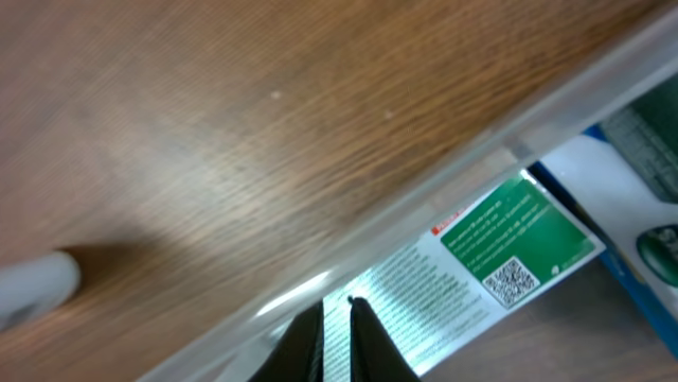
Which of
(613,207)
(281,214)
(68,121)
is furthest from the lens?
(68,121)

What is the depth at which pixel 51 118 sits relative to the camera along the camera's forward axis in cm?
19.5

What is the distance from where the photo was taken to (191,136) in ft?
0.576

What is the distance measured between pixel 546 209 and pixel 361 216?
0.077 meters

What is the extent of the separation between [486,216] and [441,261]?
2.1 centimetres

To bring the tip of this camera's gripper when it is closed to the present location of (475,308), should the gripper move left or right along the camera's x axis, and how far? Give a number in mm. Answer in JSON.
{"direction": "right", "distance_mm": 47}

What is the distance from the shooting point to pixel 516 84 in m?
0.138

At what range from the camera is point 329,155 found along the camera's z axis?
0.524 feet

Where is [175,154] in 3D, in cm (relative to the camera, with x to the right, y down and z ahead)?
(-8.7, -2.0, 17.9)

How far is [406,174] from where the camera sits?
153 millimetres

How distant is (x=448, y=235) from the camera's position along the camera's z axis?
0.116m

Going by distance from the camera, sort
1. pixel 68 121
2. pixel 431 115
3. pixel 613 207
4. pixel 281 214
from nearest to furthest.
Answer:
pixel 613 207 → pixel 431 115 → pixel 281 214 → pixel 68 121

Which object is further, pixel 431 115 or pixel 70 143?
pixel 70 143

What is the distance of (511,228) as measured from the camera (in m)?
0.111

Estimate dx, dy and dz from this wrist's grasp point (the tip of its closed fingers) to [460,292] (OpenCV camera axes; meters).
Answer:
(0.042, 0.001, 0.023)

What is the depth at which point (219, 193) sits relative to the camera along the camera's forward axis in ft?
0.579

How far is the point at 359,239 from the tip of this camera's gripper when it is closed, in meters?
0.067

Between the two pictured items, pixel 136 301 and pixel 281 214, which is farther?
pixel 136 301

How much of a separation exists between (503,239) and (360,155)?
0.070 m

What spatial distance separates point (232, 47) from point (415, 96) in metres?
0.090

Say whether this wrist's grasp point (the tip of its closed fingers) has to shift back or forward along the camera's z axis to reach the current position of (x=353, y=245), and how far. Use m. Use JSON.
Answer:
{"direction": "forward", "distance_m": 0.065}

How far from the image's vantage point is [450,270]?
118mm

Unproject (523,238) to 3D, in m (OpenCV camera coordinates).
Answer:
(0.059, 0.015, 0.111)

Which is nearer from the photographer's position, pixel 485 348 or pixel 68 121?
pixel 485 348

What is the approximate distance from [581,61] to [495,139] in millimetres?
43

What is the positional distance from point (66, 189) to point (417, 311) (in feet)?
0.686

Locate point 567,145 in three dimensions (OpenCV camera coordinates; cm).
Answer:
(7.2, -1.5, 10.8)
